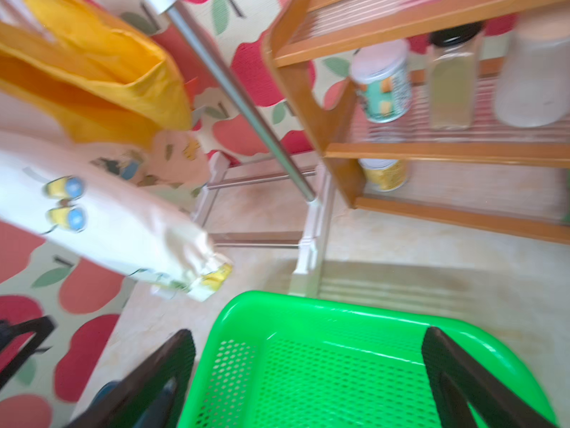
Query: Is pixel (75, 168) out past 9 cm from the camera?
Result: yes
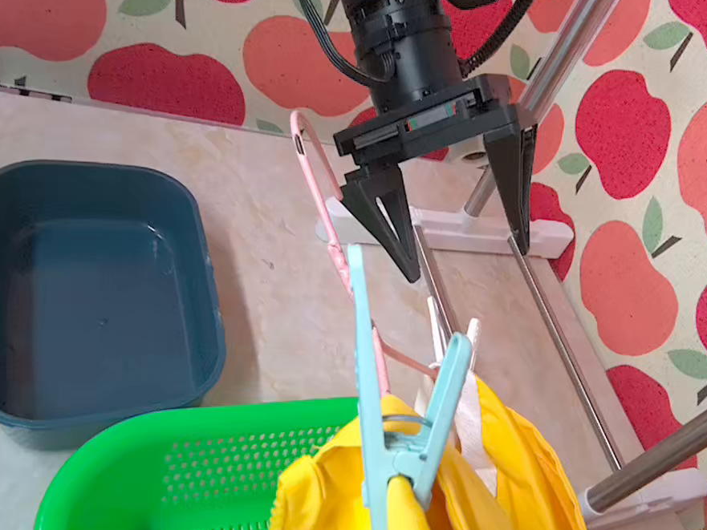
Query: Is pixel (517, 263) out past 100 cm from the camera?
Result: no
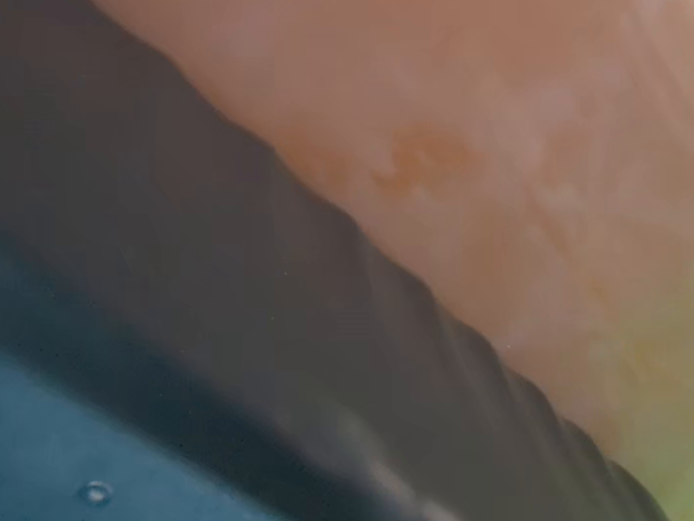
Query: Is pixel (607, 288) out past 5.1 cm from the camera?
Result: yes
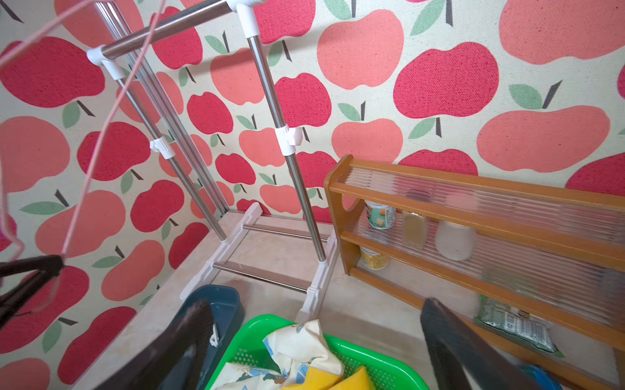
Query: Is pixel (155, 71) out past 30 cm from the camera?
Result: yes
